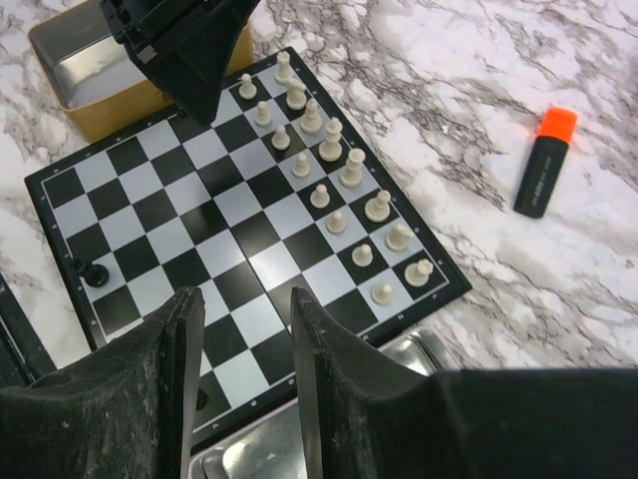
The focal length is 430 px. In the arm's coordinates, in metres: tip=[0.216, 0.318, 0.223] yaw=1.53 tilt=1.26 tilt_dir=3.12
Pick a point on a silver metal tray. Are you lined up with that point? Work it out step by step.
Silver metal tray: pixel (259, 453)
Going straight down, the gripper lands at: (267, 363)
Error right in the image ~ -0.007 m
Error up in the image ~ -0.062 m
Image right, in the arm's axes = (cos(yaw), sin(yaw)) = (cos(1.53), sin(1.53)) = (0.041, 0.999)
Image up, in the arm's axes = (-sin(yaw), cos(yaw)) = (-0.999, 0.041)
Move = error right * image right + error up * image up = -0.007 * (0.041, 0.999) + (-0.062) * (-0.999, 0.041) = (0.062, -0.010) m
New position = tip + move = (0.216, 0.318) + (0.062, -0.010) = (0.278, 0.308) m
Length of the move = sqrt(0.062**2 + (-0.010)**2) = 0.063 m
Lined up (within 0.02 m)? 0.063 >= 0.02, so no
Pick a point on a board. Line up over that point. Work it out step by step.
Board: pixel (174, 205)
Going straight down, the gripper lands at: (267, 363)
Error right in the image ~ -0.078 m
Error up in the image ~ 0.132 m
Image right, in the arm's axes = (cos(yaw), sin(yaw)) = (cos(1.53), sin(1.53)) = (0.041, 0.999)
Image up, in the arm's axes = (-sin(yaw), cos(yaw)) = (-0.999, 0.041)
Move = error right * image right + error up * image up = -0.078 * (0.041, 0.999) + 0.132 * (-0.999, 0.041) = (-0.135, -0.073) m
New position = tip + move = (0.216, 0.318) + (-0.135, -0.073) = (0.081, 0.245) m
Length of the move = sqrt((-0.135)**2 + (-0.073)**2) = 0.153 m
Lined up before moving (within 0.02 m)? 0.153 >= 0.02, so no
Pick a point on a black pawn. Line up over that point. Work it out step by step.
Black pawn: pixel (92, 271)
Going straight down, the gripper lands at: (267, 363)
Error right in the image ~ -0.135 m
Error up in the image ~ 0.068 m
Image right, in the arm's axes = (cos(yaw), sin(yaw)) = (cos(1.53), sin(1.53)) = (0.041, 0.999)
Image up, in the arm's axes = (-sin(yaw), cos(yaw)) = (-0.999, 0.041)
Move = error right * image right + error up * image up = -0.135 * (0.041, 0.999) + 0.068 * (-0.999, 0.041) = (-0.073, -0.132) m
New position = tip + move = (0.216, 0.318) + (-0.073, -0.132) = (0.143, 0.186) m
Length of the move = sqrt((-0.073)**2 + (-0.132)**2) = 0.151 m
Lined up before moving (within 0.02 m)? 0.151 >= 0.02, so no
